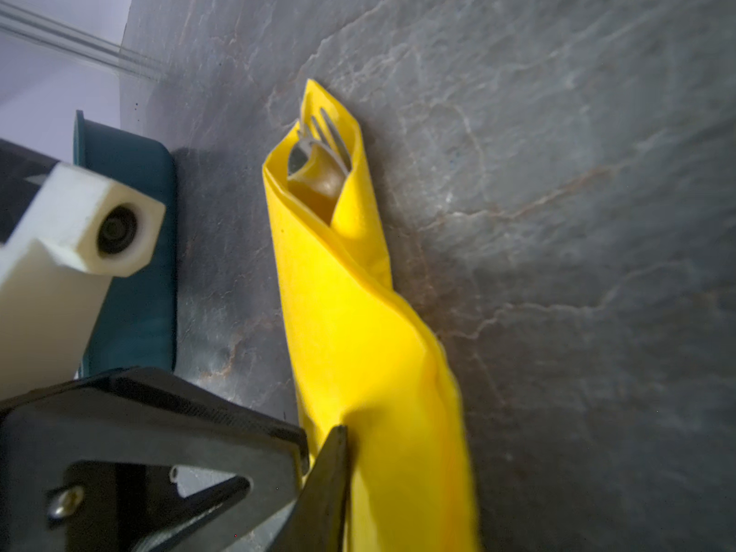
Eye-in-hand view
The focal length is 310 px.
### Work out how far the utensils at pixel [323, 143] is from the camera's viewpoint.
4.5 in

### Need depth of pixel [86, 385] from the camera.
4.5 in

### Work out whether pixel [643, 455] or pixel [435, 246] is the more distant one.
Pixel [435, 246]

### depth from camera for pixel [60, 438]
3.4 in

### What's the depth of pixel [512, 152] in this frame?
2.8 in

### Distance, pixel [86, 385] to the utensils at pixel [323, 143]?
4.7 in

### How far do you reckon pixel [643, 455] is from pixel [512, 152]?
2.5 in

